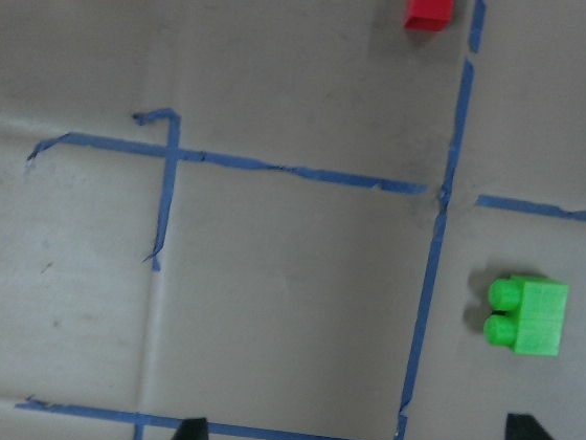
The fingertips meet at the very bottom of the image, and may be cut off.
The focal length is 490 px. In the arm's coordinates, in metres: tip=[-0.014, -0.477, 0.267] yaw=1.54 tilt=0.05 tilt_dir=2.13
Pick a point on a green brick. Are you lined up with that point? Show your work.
Green brick: pixel (531, 315)
Spot straight below the gripper: (321, 295)
Gap right in the image ~ 0.173 m
Gap up in the image ~ -0.017 m
Image right, in the arm's axes = (cos(yaw), sin(yaw)) = (cos(1.54), sin(1.54)) = (0.031, 1.000)
Image up, in the arm's axes = (-sin(yaw), cos(yaw)) = (-1.000, 0.031)
Move = gap right * image right + gap up * image up = 0.173 * (0.031, 1.000) + (-0.017) * (-1.000, 0.031) = (0.022, 0.172) m
Goal = tip + move = (-0.014, -0.477) + (0.022, 0.172) = (0.008, -0.305) m
Distance to move = sqrt(0.022**2 + 0.172**2) = 0.173 m
Lined up (within 0.02 m)? 0.173 >= 0.02, so no
